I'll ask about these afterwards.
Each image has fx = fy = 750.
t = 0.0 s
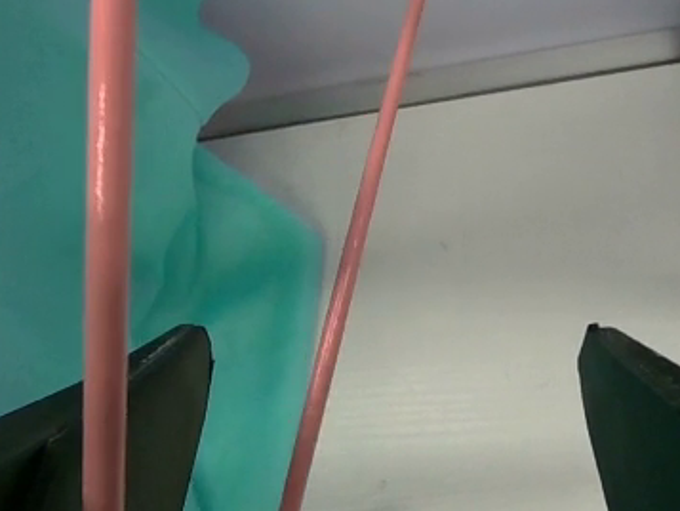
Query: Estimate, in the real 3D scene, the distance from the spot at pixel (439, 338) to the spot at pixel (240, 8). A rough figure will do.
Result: The distance from the spot at pixel (439, 338) to the spot at pixel (240, 8) is 21 centimetres.
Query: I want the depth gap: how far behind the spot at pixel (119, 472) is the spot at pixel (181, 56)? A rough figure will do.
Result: Along the optical axis, the spot at pixel (181, 56) lies beyond the spot at pixel (119, 472) by 25 centimetres.
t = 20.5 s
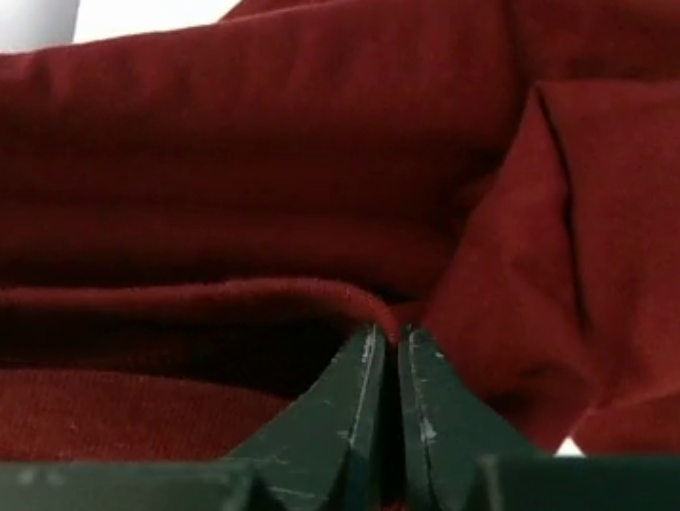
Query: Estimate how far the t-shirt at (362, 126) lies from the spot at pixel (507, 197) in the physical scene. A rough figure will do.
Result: The vector from the spot at pixel (507, 197) to the t-shirt at (362, 126) has a length of 4 centimetres.
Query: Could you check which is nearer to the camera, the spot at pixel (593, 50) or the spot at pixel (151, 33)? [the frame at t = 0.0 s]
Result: Of the spot at pixel (593, 50) and the spot at pixel (151, 33), nearest the camera position is the spot at pixel (151, 33).
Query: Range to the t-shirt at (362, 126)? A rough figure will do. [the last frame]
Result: The t-shirt at (362, 126) has a depth from the camera of 19 centimetres.
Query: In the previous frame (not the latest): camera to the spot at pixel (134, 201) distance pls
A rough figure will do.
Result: The range from the camera to the spot at pixel (134, 201) is 37 centimetres.
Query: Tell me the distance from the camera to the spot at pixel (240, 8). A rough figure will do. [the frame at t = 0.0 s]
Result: From where the picture was taken, the spot at pixel (240, 8) is about 42 centimetres away.
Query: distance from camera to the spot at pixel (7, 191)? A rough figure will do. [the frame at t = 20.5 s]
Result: The depth of the spot at pixel (7, 191) is 18 centimetres.
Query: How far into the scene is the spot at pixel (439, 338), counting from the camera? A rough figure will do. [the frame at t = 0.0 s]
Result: The z-distance from the camera to the spot at pixel (439, 338) is 40 centimetres.
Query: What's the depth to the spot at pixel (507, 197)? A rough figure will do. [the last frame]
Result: The depth of the spot at pixel (507, 197) is 19 centimetres.
